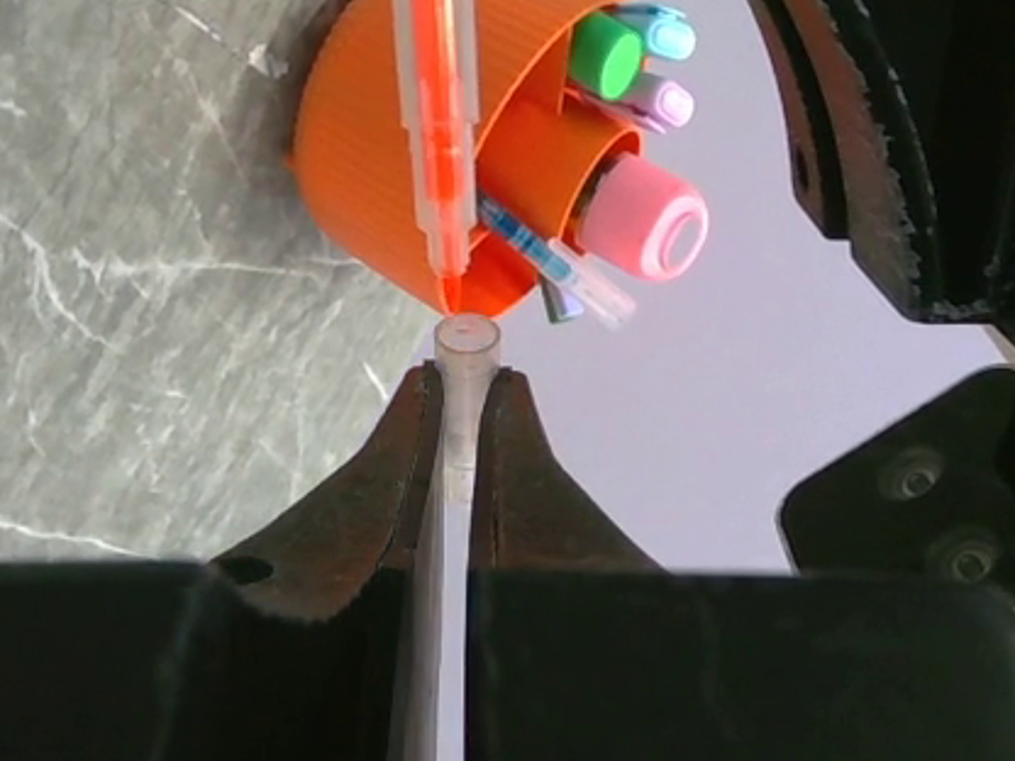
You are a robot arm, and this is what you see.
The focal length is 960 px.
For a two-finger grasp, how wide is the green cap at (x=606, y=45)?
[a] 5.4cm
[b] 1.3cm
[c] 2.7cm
[c]
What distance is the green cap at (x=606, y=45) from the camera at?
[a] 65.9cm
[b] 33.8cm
[b]
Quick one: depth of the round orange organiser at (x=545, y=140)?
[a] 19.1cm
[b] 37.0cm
[b]
